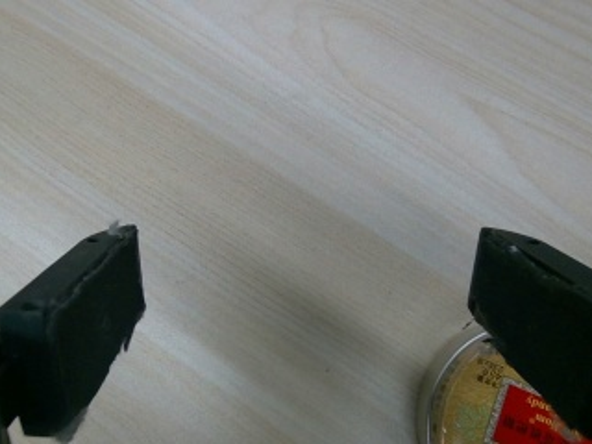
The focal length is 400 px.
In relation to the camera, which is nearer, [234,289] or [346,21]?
[234,289]

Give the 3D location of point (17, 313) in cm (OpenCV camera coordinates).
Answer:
(-4.2, 1.4, 5.8)

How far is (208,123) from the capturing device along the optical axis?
0.543 feet

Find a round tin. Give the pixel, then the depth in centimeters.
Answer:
[518, 407], 12.9 centimeters

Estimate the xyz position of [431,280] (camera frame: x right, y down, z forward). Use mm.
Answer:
(52, 22, 158)

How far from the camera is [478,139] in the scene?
0.553 feet

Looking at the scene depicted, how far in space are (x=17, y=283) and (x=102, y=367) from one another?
108mm

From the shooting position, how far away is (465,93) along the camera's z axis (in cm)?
17.2

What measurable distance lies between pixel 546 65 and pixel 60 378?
0.671 feet

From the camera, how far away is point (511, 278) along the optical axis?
84 millimetres

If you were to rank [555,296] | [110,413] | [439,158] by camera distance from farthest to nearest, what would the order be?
[439,158]
[110,413]
[555,296]

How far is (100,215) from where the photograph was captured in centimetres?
15.7

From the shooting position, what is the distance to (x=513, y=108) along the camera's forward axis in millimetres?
172

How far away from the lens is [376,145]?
167 mm

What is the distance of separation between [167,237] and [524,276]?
122 mm

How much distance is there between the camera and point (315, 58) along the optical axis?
6.78 inches

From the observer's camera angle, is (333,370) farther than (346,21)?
No
